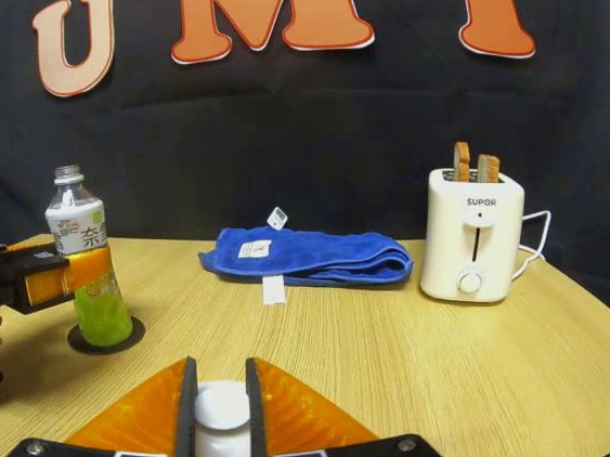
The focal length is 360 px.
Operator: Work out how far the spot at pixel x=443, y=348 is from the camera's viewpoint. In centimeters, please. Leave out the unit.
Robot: 31.7
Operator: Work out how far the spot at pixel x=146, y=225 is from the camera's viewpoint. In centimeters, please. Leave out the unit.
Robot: 68.3
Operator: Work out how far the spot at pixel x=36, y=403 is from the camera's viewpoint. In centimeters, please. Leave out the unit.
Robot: 19.6
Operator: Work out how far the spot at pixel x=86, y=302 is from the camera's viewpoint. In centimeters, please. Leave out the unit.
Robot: 28.7
